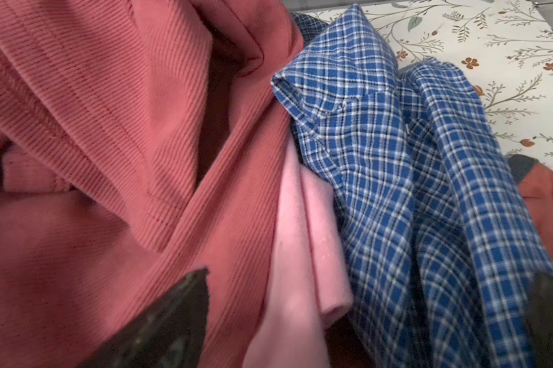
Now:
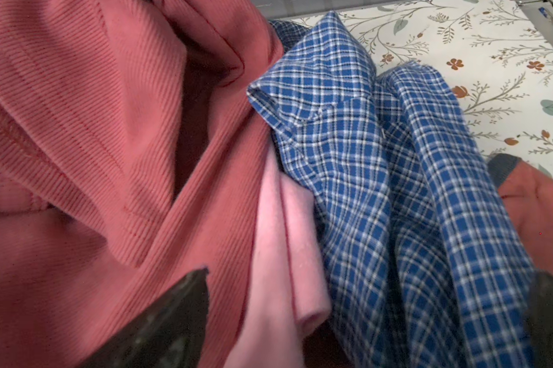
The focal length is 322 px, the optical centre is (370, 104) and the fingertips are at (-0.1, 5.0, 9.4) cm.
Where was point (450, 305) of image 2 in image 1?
[471, 304]
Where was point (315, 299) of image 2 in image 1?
[339, 292]
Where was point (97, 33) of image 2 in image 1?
[122, 17]
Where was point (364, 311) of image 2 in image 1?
[387, 306]
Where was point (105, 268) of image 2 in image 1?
[127, 252]
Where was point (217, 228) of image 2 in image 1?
[238, 217]
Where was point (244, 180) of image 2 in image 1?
[265, 170]
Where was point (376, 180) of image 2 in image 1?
[400, 175]
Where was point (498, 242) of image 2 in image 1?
[523, 245]
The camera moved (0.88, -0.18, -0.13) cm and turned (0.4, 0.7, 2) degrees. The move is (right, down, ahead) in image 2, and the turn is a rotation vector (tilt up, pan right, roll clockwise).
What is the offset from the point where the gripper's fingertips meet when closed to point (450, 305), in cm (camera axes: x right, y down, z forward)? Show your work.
In image 1: (471, 304)
Lens distortion: small
With the camera's turn undone = (471, 304) rotated by (-0.4, -0.7, -2) degrees = (474, 303)
Shift in x = 474 − 450 = 24 px
Pixels from centre = 474 − 370 = 104 px
Depth = (focal length × move right − pixels from centre × move ahead) / shift = (322 × 0.88 − 104 × (-0.13)) / 24 = (283.36 − (-13.52)) / 24 = 296.88 / 24 = 12.4 cm
Right of the camera ≈ 3.1 cm
Down from the camera ≈ 7.3 cm
Offset = (right, down, depth) − fingertips = (3.1, 7.3, 12.4) − (-0.1, 5.0, 9.4) = (3.2, 2.3, 3.0) cm
Would the fingertips close on that exact spot? no
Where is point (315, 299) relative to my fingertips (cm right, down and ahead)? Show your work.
In image 1: (339, 292)
Lens distortion: small
With the camera's turn undone = (339, 292) rotated by (-0.4, -0.7, -2) degrees = (342, 296)
Shift in x = 342 − 315 = 27 px
Pixels from centre = 342 − 370 = -28 px
Depth = (focal length × move right − pixels from centre × move ahead) / shift = (322 × 0.88 − (-28) × (-0.13)) / 27 = (283.36 − 3.64) / 27 = 279.72 / 27 = 10.4 cm
Right of the camera ≈ -1.7 cm
Down from the camera ≈ 6.0 cm
Offset = (right, down, depth) − fingertips = (-1.7, 6.0, 10.4) − (-0.1, 5.0, 9.4) = (-1.6, 1.0, 1.0) cm
Would the fingertips close on that exact spot? maybe
